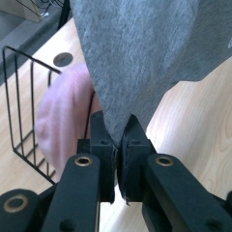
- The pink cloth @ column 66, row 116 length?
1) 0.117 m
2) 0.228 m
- 1
